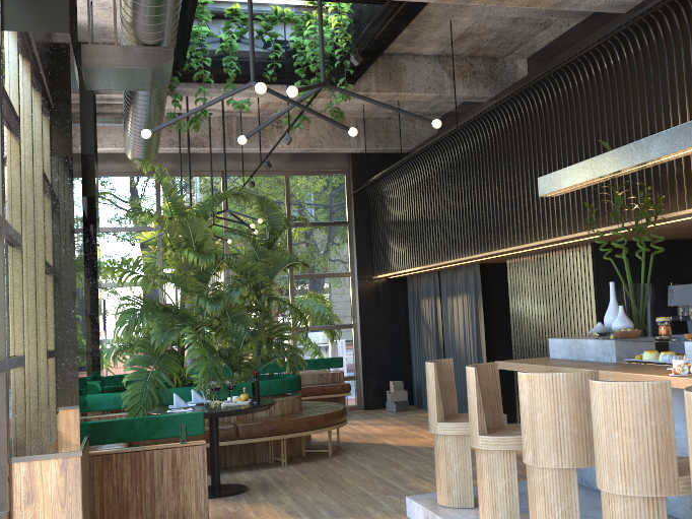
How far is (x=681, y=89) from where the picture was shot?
606 centimetres

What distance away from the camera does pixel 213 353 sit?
973 centimetres

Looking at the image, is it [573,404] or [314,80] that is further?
[314,80]

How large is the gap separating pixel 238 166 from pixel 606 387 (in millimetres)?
10740

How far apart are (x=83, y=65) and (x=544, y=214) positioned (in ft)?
13.7

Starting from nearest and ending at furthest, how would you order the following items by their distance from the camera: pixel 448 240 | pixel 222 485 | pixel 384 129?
pixel 222 485 → pixel 448 240 → pixel 384 129

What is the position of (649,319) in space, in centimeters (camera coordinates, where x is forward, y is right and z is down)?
(619, 214, 42)

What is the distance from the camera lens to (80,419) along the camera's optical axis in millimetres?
5597

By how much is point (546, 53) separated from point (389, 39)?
2.59 m

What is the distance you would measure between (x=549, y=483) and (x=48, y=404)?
2.91 metres

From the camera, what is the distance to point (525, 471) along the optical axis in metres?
7.92

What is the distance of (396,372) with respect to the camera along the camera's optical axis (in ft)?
46.6

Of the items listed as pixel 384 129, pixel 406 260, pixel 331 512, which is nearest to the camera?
pixel 331 512

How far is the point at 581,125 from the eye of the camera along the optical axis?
743cm

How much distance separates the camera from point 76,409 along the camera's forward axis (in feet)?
18.0

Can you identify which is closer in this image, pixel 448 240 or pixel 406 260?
pixel 448 240

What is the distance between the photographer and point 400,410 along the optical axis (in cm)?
1348

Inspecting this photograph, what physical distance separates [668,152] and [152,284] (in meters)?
6.78

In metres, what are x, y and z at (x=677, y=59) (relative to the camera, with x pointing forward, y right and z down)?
(6.07, 2.31, -1.40)

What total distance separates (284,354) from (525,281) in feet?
9.22

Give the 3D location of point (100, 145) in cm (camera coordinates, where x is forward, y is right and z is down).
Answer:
(1283, -337, -158)

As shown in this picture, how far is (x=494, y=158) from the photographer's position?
9397mm

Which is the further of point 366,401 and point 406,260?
point 366,401
